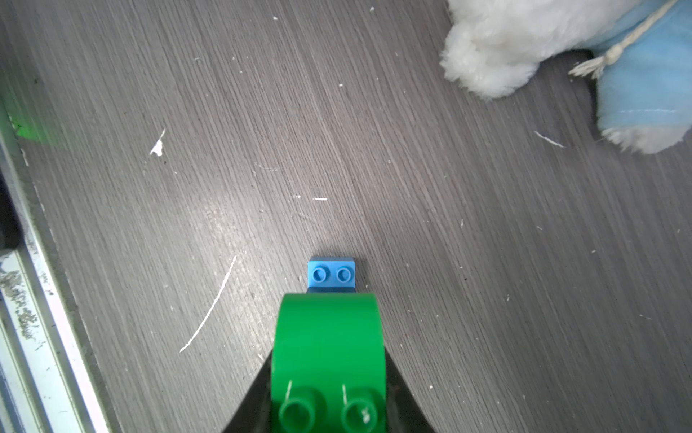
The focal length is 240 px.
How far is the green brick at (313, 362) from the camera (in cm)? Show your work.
Actual span ≈ 3.2 cm
Edge pixels: (271, 362), (385, 362)
Span in pixels = 385 - 271 = 114 px
Depth = focal length × actual span / span in pixels = 240 × 3.2 / 114 = 6.7 cm
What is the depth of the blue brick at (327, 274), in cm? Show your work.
Actual span ≈ 3.1 cm
Edge pixels: (307, 274), (355, 274)
Span in pixels = 355 - 307 = 48 px
Depth = focal length × actual span / span in pixels = 240 × 3.1 / 48 = 15.5 cm
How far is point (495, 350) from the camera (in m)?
0.164
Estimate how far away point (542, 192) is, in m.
0.161
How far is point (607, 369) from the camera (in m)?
0.163
